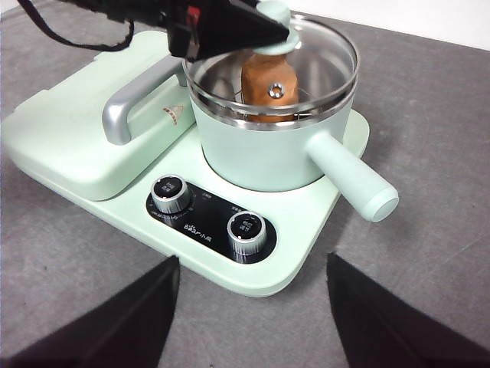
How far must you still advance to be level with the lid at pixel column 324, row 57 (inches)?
10.3 inches
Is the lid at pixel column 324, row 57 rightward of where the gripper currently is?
yes
